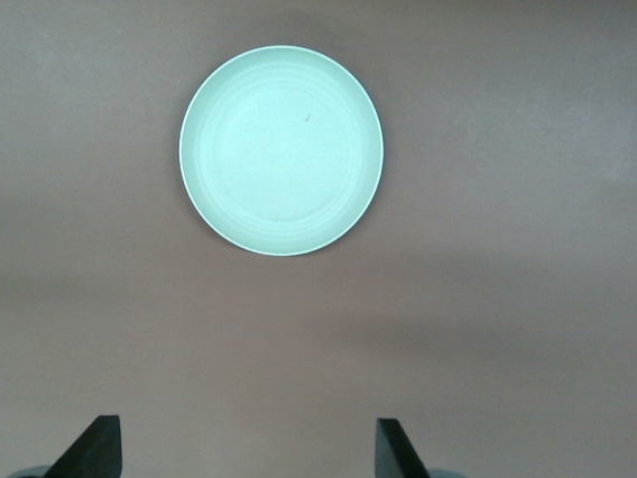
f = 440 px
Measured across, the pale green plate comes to 23 centimeters.
